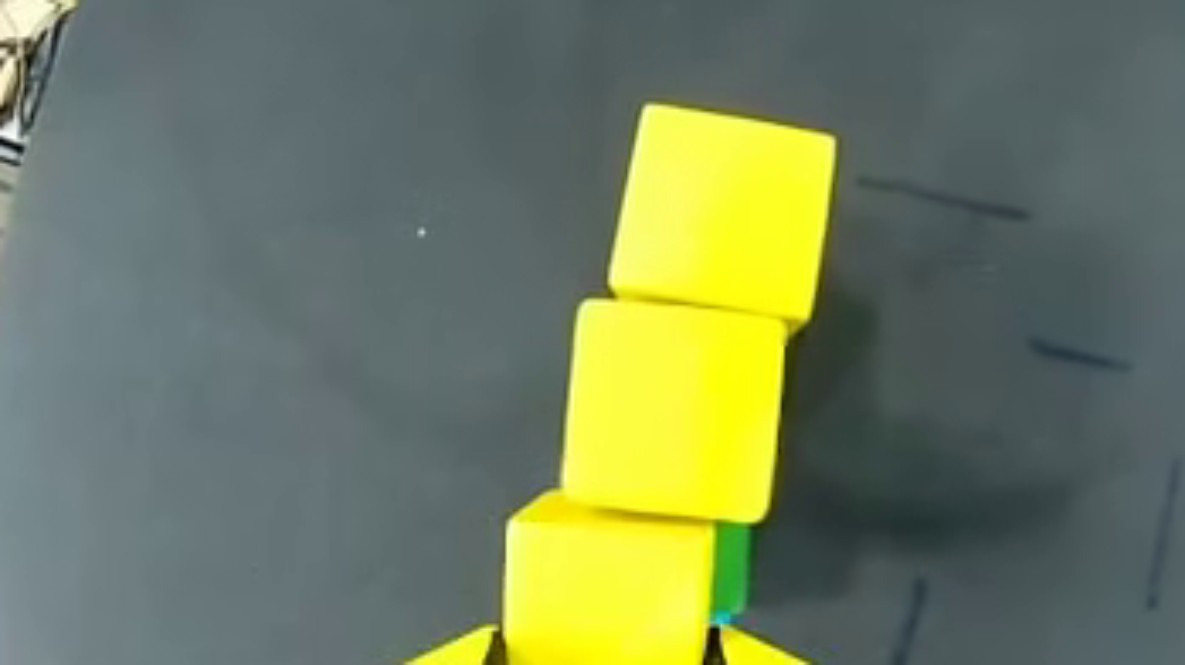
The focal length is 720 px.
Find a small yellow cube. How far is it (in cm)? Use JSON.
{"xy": [602, 588], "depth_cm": 9.6}
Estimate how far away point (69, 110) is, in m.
0.23
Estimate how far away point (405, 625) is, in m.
0.20
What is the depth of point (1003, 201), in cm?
18.4
